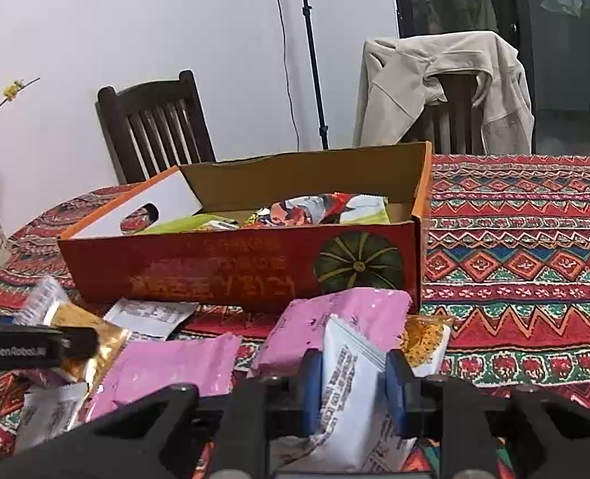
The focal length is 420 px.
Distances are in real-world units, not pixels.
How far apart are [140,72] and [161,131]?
0.186 meters

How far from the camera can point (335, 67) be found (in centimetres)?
176.6

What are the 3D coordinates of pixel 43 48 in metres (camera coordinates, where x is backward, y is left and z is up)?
(-0.742, 0.582, 0.430)

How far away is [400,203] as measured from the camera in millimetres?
462

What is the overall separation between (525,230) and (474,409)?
33.4 cm

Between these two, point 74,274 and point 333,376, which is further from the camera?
point 74,274

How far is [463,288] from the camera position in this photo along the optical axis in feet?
0.935

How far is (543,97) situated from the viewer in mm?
1929

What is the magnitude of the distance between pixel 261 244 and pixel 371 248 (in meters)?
0.073

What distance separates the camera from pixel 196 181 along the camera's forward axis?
21.48 inches

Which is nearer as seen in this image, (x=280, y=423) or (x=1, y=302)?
(x=280, y=423)

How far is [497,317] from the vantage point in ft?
0.805

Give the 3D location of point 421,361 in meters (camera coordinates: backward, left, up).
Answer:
(-0.213, -0.068, -0.067)

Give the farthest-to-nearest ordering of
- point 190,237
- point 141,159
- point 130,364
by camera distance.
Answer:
point 141,159 → point 190,237 → point 130,364

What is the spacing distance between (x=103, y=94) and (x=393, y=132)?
0.838 m

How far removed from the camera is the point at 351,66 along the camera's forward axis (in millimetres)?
1764

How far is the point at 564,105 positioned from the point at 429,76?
4.353 ft

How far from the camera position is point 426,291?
0.293 metres

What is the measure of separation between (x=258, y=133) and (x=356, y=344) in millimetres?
1597

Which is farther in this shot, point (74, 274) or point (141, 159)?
point (141, 159)

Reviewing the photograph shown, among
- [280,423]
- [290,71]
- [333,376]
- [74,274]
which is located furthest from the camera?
[290,71]

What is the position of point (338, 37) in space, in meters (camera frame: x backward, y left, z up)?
(-1.717, -0.170, 0.913)

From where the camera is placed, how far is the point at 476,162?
1.877 ft
